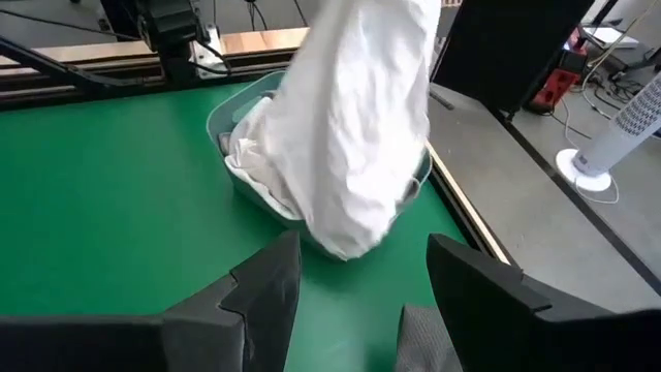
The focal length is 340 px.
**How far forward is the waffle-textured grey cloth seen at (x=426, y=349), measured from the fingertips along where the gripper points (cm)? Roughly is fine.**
The waffle-textured grey cloth seen at (x=426, y=349) is 13 cm ahead.

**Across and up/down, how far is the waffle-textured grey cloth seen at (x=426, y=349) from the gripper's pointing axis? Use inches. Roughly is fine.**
The sideways and vertical offset from the gripper's axis to the waffle-textured grey cloth seen at (x=426, y=349) is 3 in to the right and 7 in down.

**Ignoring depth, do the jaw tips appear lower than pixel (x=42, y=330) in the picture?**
No.

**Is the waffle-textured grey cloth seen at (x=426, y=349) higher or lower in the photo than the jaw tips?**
The waffle-textured grey cloth seen at (x=426, y=349) is lower in the photo.

